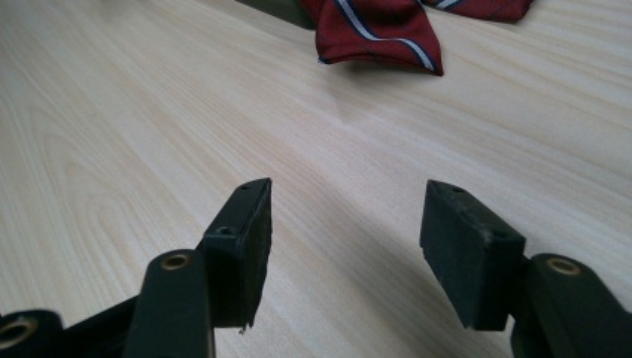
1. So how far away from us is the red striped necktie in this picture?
Roughly 0.165m
